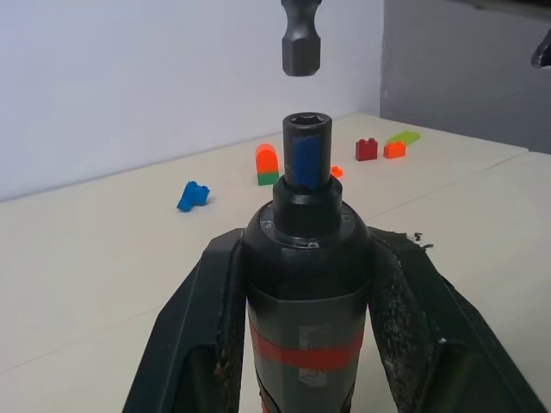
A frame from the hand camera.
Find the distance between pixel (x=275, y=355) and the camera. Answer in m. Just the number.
0.09
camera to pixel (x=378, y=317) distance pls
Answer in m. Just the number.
0.08
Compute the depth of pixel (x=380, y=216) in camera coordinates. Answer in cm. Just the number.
40
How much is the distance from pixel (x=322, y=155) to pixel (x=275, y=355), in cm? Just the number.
5
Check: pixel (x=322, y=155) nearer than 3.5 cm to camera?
no
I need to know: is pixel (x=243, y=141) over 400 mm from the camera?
yes
